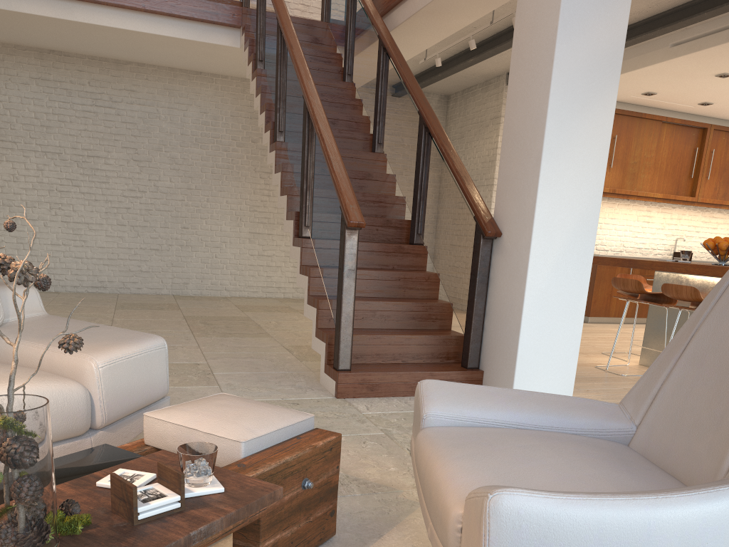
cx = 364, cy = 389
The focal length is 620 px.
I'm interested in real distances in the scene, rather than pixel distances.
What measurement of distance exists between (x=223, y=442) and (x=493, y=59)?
7034 millimetres

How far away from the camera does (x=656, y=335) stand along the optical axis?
5370 millimetres

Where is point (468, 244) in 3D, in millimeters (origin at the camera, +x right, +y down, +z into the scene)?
(685, -956, 4105)

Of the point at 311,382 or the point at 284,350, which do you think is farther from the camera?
the point at 284,350

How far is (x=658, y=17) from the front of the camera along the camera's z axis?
5.54 m

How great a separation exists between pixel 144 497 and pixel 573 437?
1.24 metres

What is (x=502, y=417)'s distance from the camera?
1939mm

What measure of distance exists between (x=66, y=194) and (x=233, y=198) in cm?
208

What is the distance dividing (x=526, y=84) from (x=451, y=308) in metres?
1.49

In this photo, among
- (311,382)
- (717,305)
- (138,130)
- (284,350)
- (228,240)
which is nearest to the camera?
(717,305)

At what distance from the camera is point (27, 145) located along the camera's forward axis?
7.54 meters

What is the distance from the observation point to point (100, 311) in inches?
260

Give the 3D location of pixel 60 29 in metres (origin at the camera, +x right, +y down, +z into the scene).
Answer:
(-3.20, -3.79, 6.54)

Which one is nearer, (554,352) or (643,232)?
(554,352)

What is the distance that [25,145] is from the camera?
7.53 metres

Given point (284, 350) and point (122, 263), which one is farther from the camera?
point (122, 263)

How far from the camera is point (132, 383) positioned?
94.0 inches

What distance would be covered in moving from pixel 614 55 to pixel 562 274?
1.21 metres

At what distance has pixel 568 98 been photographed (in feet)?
11.2

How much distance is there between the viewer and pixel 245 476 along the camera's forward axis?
4.94 feet

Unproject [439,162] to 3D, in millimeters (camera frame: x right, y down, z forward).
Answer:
(539, -1631, 4457)

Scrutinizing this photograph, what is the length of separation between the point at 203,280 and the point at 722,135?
7.43 metres

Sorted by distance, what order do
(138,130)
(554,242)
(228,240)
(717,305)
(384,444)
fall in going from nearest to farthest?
(717,305) < (384,444) < (554,242) < (138,130) < (228,240)
